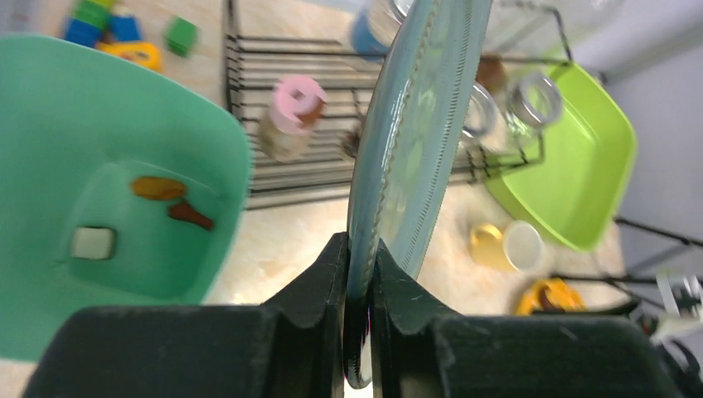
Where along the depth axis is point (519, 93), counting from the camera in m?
0.434 meters

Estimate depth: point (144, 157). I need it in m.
0.476 meters

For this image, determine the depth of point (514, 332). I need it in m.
0.032 meters

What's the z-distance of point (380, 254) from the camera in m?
0.117 meters

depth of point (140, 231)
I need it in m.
0.478 meters

